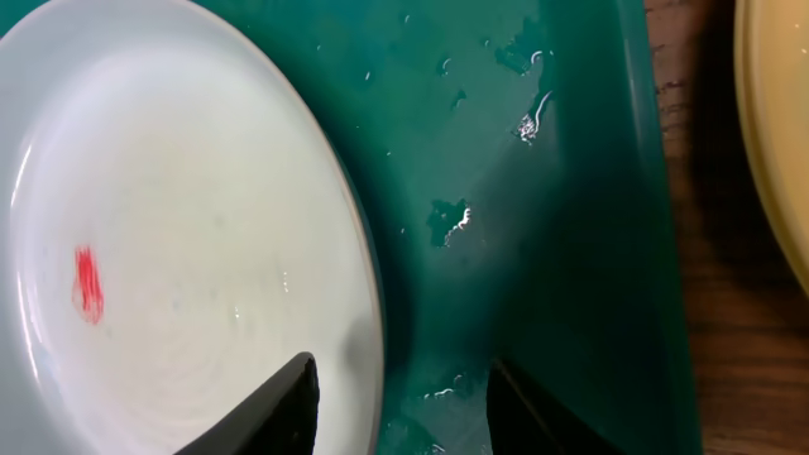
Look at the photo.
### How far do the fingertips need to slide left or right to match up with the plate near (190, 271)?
68 mm to the left.

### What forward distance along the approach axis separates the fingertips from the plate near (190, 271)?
41 mm.

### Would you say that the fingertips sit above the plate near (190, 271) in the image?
No.

